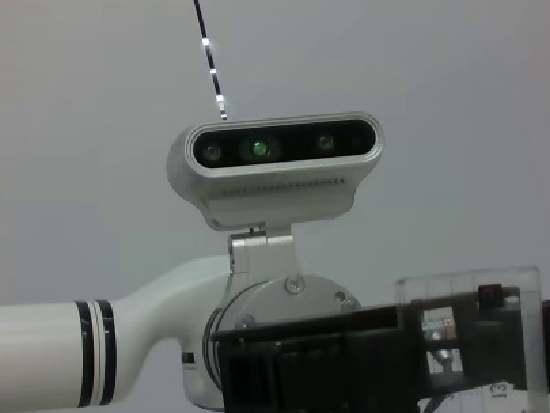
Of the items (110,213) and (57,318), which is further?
(110,213)

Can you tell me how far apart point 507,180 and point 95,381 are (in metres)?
0.48

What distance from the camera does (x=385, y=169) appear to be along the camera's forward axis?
2.639ft

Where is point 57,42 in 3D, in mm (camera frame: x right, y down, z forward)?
(-207, -156, 791)

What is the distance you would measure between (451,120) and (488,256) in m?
0.14

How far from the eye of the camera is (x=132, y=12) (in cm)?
79.8

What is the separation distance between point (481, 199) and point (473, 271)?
71 millimetres

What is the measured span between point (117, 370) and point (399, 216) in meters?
0.39

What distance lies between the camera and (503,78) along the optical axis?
2.647 ft

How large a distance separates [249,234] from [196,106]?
0.40 m

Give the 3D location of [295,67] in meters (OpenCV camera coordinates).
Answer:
(0.020, -0.136, 0.803)

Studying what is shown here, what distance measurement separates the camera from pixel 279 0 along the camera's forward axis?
80.4 centimetres

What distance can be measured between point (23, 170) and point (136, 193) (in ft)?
0.35

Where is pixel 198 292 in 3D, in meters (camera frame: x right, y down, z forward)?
(-0.047, 0.053, 0.506)

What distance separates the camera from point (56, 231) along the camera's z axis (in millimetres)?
784

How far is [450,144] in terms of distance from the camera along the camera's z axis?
2.643 ft

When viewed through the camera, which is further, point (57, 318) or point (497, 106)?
point (497, 106)

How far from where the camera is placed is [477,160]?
80.6cm

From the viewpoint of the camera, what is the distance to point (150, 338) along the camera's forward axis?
0.51 meters

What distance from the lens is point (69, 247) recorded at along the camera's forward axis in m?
0.79
